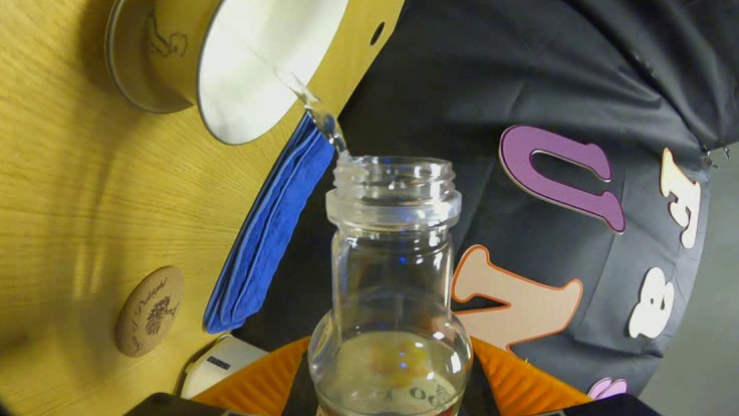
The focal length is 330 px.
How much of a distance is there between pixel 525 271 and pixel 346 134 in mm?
486

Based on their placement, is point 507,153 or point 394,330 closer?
point 394,330

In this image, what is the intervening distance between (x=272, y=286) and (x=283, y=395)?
1.671 ft

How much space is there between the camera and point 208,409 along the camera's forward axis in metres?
0.069

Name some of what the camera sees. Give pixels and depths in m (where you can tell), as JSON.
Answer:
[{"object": "teacup", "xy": [252, 28]}, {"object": "round coaster", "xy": [151, 312]}, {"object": "bottle", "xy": [390, 259], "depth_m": 0.093}]

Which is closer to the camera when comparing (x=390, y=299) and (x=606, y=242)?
(x=390, y=299)

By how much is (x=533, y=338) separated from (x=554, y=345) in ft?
0.243

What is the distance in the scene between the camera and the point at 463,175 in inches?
24.18

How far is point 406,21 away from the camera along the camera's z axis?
0.642 metres

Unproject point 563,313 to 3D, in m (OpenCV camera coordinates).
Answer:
(0.427, 0.273, 0.582)

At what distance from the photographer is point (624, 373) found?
0.583 metres

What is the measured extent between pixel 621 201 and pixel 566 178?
20.2 cm

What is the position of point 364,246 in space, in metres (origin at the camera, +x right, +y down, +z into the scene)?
(-0.001, 0.013, 0.093)

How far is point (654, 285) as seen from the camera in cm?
62.5

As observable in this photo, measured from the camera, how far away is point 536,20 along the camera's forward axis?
0.577 m

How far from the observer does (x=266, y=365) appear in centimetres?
10.9

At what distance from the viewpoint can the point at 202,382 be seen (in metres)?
0.313
